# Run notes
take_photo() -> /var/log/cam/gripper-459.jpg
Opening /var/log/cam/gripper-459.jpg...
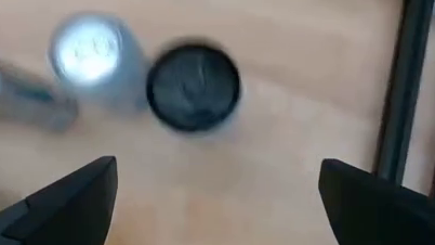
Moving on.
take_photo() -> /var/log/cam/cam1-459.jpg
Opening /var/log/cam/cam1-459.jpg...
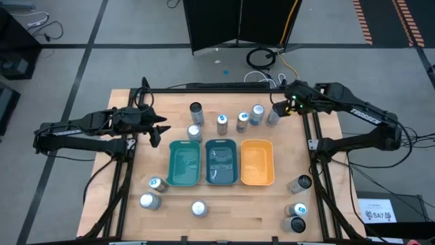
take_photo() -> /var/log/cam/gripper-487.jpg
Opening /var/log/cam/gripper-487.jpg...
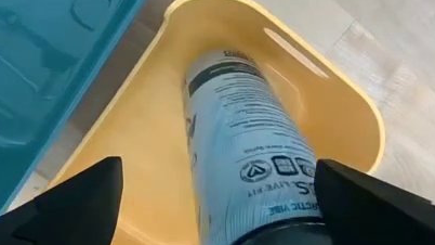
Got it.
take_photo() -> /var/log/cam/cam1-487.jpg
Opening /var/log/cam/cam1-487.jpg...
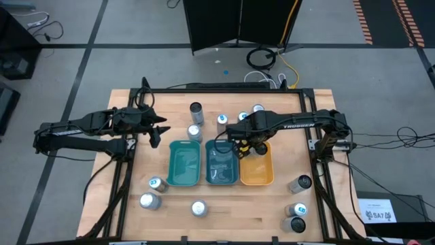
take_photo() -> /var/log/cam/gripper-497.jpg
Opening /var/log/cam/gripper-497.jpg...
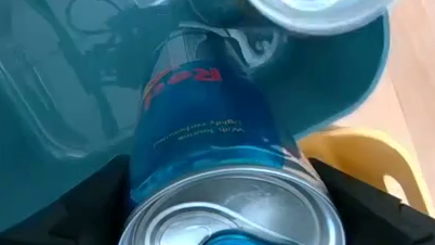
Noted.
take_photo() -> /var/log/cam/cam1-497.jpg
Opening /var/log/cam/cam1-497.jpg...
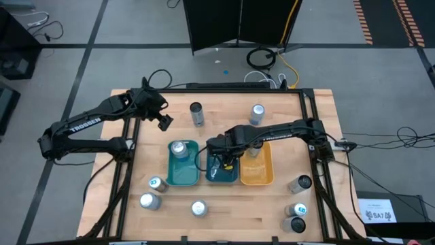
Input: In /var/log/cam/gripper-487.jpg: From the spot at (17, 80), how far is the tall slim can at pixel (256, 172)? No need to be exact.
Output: Approximately 0.20 m.
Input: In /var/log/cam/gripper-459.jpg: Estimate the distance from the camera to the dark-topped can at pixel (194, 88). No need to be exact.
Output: I'd say 0.19 m.
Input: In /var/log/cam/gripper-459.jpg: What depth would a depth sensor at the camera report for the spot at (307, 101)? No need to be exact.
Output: Somewhere near 0.35 m.
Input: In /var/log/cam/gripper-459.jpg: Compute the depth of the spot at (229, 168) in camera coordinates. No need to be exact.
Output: Roughly 0.34 m from the viewpoint.
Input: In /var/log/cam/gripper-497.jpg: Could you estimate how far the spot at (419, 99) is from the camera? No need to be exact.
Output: Close to 0.25 m.
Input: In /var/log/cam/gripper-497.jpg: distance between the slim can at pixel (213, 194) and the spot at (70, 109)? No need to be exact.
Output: They're about 0.17 m apart.
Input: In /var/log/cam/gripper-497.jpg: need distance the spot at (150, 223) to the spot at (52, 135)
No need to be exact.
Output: 0.17 m or so.
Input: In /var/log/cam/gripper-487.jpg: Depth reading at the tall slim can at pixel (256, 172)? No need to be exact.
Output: 0.12 m, roughly.
